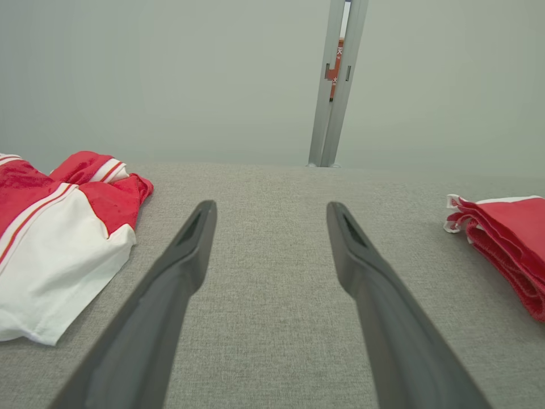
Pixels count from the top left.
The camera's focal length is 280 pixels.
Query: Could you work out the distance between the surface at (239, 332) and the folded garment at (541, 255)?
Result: 24.7 centimeters
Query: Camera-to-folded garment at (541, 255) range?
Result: 22.4 centimeters
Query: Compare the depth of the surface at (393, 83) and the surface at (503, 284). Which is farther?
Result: the surface at (393, 83)
